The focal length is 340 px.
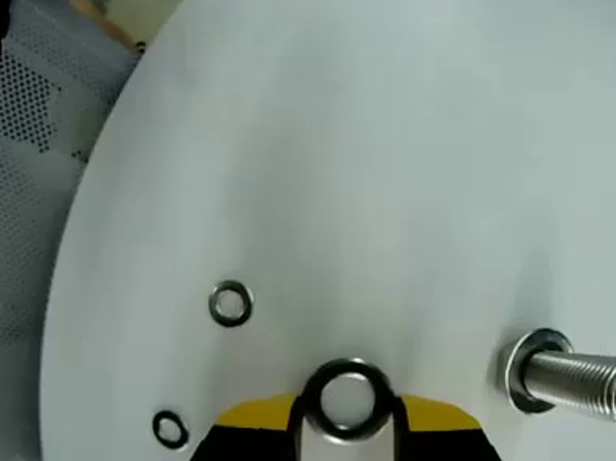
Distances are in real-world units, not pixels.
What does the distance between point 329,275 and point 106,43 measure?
19.8cm

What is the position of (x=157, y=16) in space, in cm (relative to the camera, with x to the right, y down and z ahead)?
(-70.6, -98.7, 119.9)

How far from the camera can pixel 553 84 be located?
0.147 meters

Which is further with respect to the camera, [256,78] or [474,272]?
[256,78]

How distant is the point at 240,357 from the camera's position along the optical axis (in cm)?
12.6

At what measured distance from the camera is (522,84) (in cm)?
14.8

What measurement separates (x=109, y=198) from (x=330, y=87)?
125 mm

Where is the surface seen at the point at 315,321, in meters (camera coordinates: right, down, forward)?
(0.003, 0.035, 0.127)

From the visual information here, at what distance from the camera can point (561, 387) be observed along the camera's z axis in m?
0.076

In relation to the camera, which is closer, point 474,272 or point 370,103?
point 474,272

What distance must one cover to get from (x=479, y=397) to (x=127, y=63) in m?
0.266

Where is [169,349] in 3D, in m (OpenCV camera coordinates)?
(-0.060, 0.050, 0.130)

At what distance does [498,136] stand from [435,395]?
0.123 m

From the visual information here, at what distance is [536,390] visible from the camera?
91mm

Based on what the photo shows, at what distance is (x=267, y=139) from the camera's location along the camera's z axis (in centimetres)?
15.0

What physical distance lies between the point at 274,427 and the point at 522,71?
0.210 metres

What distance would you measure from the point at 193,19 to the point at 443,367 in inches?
9.61

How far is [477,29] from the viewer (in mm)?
161

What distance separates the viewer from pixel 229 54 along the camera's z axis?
169mm

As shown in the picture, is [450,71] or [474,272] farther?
[450,71]

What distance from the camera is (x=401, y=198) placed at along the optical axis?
0.137 metres
